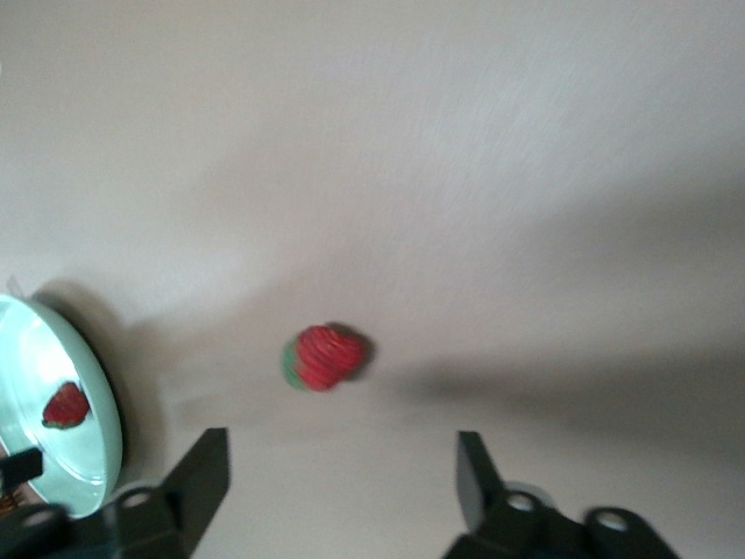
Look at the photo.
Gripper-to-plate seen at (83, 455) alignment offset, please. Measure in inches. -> left by 10.1 in and down by 5.1 in
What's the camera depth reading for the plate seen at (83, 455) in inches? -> 16.3 in
